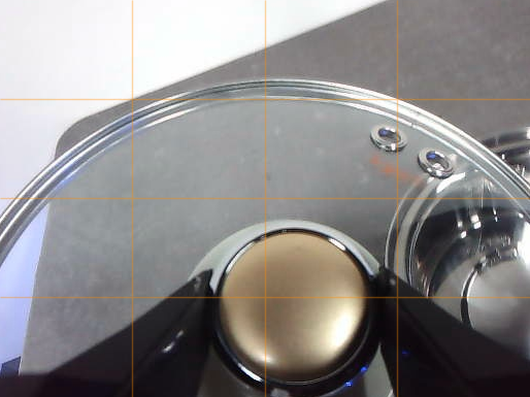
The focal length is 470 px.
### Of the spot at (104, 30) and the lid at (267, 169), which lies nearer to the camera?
the lid at (267, 169)

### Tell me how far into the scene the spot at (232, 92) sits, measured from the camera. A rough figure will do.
200 mm

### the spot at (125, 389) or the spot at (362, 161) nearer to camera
the spot at (125, 389)

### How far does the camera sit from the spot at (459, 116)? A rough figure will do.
586 mm

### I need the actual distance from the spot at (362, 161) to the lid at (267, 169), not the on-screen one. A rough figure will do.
126 mm

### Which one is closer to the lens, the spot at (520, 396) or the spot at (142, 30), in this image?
the spot at (520, 396)

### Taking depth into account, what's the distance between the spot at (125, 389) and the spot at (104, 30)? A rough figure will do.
761 mm

